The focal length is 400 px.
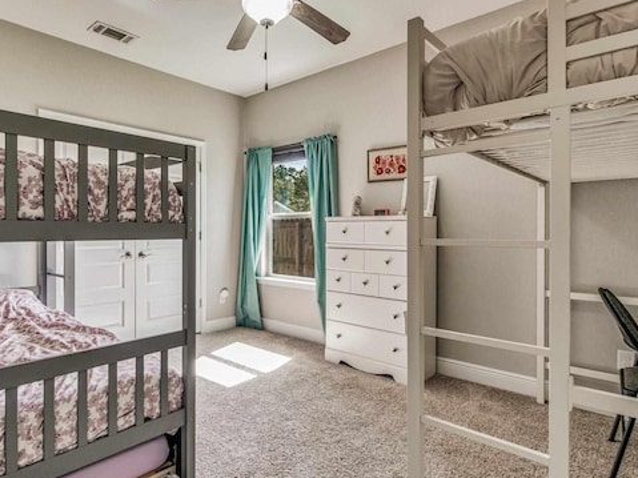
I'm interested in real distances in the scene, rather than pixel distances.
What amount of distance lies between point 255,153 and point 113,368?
11.0 ft

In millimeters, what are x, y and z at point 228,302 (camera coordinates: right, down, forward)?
(-1089, 757, 4591)

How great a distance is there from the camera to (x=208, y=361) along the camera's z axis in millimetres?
3366

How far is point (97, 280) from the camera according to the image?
3.44m

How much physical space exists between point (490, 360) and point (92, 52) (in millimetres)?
4205

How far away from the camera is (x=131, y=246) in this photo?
3699 millimetres

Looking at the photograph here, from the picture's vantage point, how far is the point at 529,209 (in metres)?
2.94

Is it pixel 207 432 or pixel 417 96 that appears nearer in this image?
pixel 417 96

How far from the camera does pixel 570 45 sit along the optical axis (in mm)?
1185

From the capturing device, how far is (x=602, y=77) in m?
1.17

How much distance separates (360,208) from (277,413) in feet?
6.31

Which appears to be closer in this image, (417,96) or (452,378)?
(417,96)

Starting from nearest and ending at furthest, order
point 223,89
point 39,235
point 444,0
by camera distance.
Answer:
point 39,235, point 444,0, point 223,89

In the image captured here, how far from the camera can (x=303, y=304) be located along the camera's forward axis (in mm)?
4196

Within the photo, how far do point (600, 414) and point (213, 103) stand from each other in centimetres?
431

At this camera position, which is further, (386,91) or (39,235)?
(386,91)

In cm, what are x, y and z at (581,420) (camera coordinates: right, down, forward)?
(155, 108, 255)

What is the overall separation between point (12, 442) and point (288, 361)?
2.39m

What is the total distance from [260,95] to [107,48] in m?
1.72

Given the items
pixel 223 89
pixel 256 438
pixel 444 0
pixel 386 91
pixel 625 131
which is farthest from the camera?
pixel 223 89

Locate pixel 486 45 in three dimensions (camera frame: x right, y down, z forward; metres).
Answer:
(0.51, -0.59, 1.28)

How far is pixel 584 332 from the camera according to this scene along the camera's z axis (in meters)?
2.79

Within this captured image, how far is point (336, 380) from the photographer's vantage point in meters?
3.07
